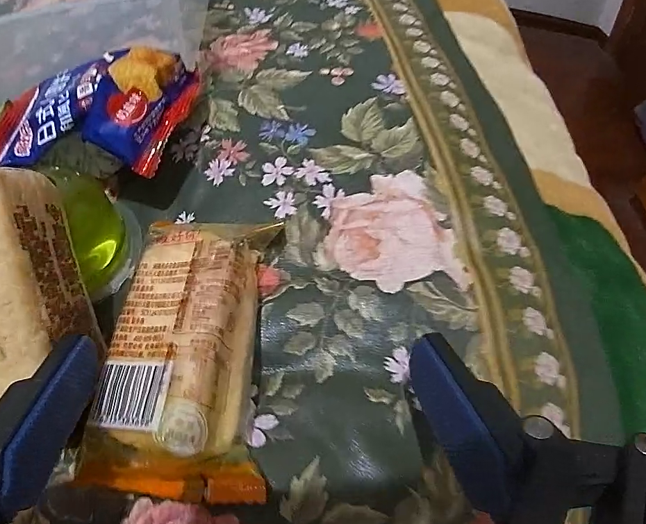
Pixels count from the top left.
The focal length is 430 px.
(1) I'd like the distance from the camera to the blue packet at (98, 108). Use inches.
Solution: It's roughly 6 in from the lens.
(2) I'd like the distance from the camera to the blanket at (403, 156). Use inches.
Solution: It's roughly 8 in from the lens.
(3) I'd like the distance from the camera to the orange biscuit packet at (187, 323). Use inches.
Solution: It's roughly 5 in from the lens.
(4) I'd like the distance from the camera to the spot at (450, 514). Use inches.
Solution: It's roughly 4 in from the lens.
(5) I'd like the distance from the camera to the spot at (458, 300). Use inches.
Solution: It's roughly 6 in from the lens.
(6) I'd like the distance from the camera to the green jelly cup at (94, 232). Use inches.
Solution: It's roughly 6 in from the lens.
